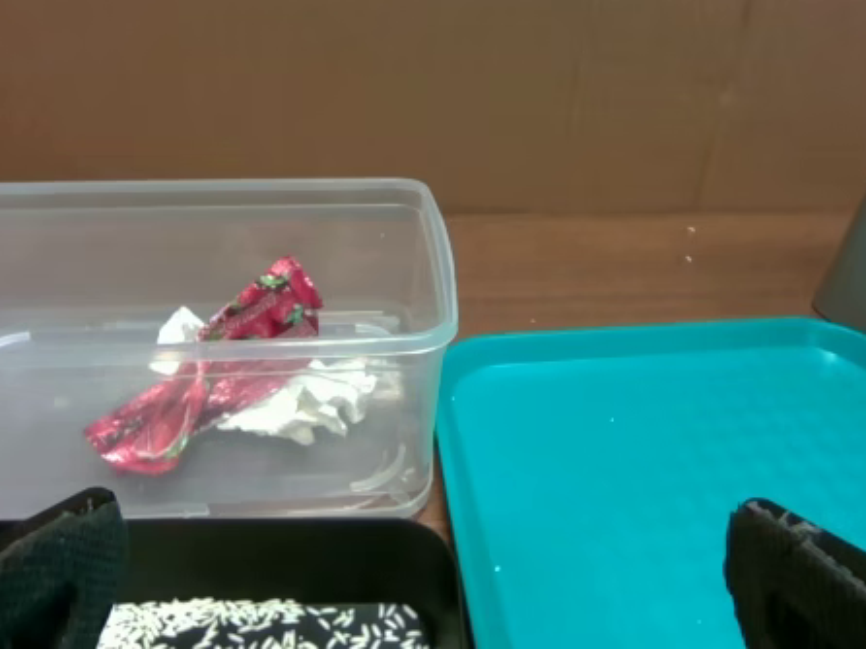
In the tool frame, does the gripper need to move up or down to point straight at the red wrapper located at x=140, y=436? Shift down.
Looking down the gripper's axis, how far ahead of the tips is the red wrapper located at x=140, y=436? Around 147mm forward.
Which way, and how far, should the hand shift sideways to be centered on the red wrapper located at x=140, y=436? That's 124mm to the left.
